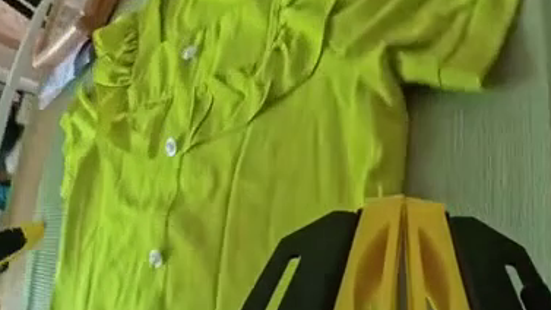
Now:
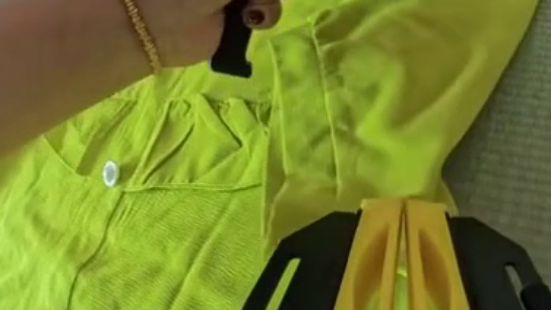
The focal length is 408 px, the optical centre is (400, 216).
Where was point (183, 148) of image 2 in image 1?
[211, 112]
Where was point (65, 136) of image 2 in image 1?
[130, 139]
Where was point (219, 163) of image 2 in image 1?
[235, 110]
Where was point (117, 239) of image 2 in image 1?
[186, 183]
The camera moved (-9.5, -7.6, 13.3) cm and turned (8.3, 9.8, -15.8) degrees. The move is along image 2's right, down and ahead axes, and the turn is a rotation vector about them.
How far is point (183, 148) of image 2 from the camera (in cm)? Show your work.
In image 1: (211, 112)
Lens distortion: too large to triangulate
Estimated depth ≈ 30.0 cm
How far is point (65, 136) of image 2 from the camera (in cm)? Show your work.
In image 1: (130, 139)
Lens distortion: too large to triangulate
Estimated depth ≈ 35.5 cm
